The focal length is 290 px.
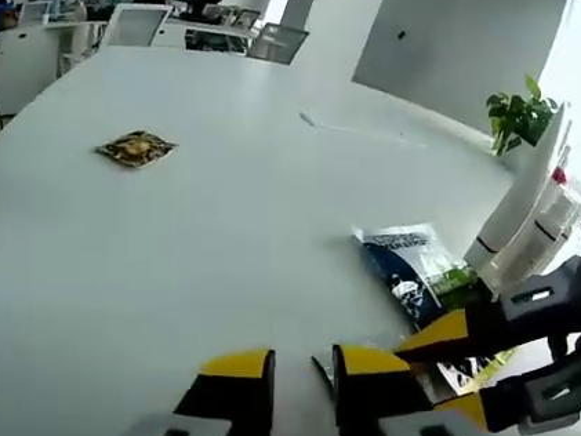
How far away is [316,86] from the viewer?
0.729 m

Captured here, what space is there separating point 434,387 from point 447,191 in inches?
13.07

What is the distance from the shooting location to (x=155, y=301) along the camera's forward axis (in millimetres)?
140

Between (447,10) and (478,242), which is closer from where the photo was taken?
(478,242)

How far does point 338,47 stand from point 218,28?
1165 mm

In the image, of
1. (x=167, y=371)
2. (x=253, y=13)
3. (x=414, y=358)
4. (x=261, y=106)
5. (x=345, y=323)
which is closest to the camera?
(x=167, y=371)

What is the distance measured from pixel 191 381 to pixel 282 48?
2218mm

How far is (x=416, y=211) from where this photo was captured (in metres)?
0.303

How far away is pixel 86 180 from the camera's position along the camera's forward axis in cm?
19.5

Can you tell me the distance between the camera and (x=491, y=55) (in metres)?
1.896

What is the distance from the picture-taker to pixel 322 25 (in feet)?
7.460

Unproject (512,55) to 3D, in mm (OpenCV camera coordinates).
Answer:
(1959, -1448, 1718)

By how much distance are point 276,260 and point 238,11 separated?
147.19 inches

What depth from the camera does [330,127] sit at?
450 millimetres

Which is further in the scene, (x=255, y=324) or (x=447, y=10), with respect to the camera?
(x=447, y=10)

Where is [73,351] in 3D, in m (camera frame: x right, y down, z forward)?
(-0.106, 0.064, 0.101)

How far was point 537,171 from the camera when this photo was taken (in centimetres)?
17.3
